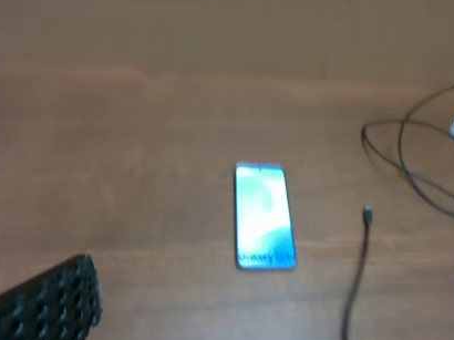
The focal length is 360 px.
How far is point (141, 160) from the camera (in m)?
0.519
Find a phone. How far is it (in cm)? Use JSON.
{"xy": [262, 212], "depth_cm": 48.7}
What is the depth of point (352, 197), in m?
0.542
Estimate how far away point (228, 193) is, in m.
0.507
